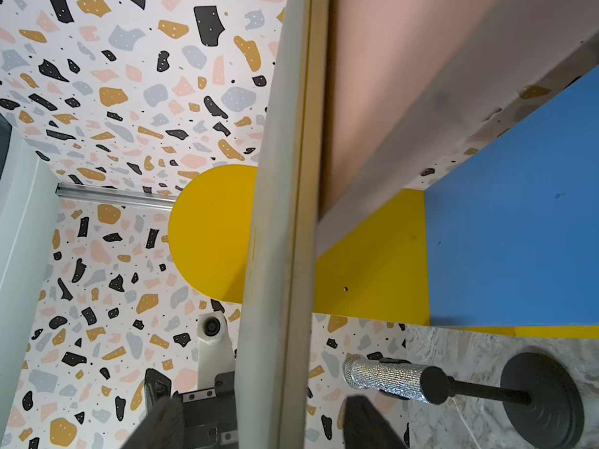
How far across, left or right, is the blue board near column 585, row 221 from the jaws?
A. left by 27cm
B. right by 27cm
B.
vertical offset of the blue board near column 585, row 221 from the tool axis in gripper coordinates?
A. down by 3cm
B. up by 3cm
A.
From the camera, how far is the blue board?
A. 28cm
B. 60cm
A.
